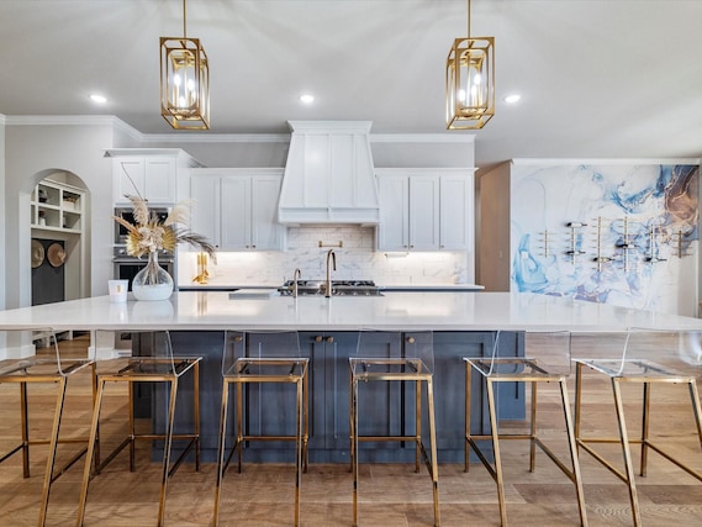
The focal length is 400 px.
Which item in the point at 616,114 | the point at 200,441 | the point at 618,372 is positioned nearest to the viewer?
the point at 618,372

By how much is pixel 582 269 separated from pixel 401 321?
234 inches

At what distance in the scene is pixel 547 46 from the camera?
316 centimetres

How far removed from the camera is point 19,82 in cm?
365

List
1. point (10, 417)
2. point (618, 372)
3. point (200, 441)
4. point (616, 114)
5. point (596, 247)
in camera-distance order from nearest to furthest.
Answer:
point (618, 372), point (200, 441), point (10, 417), point (616, 114), point (596, 247)

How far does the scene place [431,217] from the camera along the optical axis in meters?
5.18

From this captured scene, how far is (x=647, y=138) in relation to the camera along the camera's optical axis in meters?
5.54

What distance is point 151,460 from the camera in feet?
7.61

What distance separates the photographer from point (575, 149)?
6.08 meters

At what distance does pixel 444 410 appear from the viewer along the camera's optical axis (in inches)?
91.3

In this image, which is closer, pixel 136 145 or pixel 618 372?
pixel 618 372

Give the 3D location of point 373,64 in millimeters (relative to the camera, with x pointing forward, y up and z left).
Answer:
(3429, 1700, -186)

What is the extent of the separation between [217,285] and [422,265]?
273cm

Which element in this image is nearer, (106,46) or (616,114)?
(106,46)

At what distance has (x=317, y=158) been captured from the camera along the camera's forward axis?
490cm

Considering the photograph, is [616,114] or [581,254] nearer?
[616,114]

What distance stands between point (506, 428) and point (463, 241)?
279cm

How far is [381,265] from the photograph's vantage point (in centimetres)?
548

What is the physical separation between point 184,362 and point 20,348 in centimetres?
388

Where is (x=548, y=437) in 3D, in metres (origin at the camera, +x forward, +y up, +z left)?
(2.76, -1.18, -1.33)

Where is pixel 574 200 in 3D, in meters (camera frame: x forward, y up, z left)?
(6.67, 1.03, -3.64)

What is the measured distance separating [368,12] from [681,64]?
281 centimetres

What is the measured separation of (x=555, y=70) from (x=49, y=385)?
207 inches
